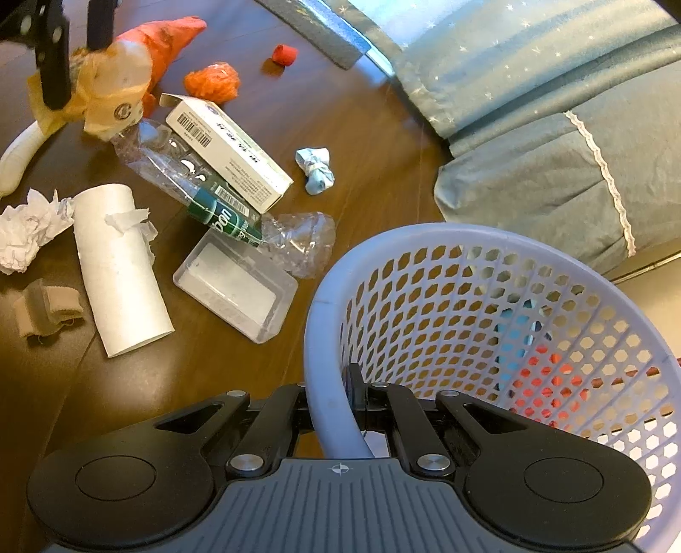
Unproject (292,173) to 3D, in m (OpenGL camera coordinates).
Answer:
(-0.033, 0.141, -0.332)

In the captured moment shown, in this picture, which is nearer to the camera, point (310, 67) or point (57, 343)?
point (57, 343)

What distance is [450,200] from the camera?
0.58 m

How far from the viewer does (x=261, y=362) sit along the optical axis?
0.23 m

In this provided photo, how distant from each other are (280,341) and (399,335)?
9.7 centimetres

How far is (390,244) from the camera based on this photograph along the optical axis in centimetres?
16.0

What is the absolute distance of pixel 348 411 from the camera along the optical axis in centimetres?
8.8

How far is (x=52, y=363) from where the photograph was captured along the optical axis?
5.34 inches

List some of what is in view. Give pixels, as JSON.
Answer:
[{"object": "lilac mesh basket", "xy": [324, 306]}, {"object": "wrapper", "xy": [115, 89]}]

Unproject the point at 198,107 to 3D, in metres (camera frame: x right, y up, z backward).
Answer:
(-0.095, 0.149, -0.201)

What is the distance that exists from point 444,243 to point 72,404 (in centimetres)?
23.7

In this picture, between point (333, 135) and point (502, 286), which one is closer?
point (502, 286)

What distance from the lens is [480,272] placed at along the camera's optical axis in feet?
0.64

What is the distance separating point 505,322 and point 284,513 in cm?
20.4

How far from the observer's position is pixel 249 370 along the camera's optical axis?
0.22 metres

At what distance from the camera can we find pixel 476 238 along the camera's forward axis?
0.18m

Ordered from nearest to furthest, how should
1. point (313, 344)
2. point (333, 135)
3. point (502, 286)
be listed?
point (313, 344) < point (502, 286) < point (333, 135)

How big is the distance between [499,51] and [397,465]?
80.7cm
